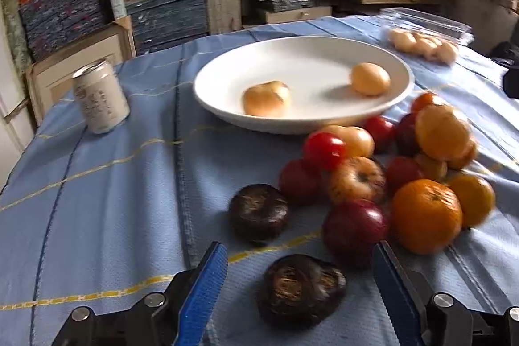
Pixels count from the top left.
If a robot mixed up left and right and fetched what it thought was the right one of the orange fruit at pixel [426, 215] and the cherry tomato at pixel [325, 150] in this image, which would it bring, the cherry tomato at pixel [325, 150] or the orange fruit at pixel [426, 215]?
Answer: The cherry tomato
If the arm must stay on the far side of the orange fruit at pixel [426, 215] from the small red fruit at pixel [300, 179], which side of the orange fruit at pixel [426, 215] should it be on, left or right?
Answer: Right
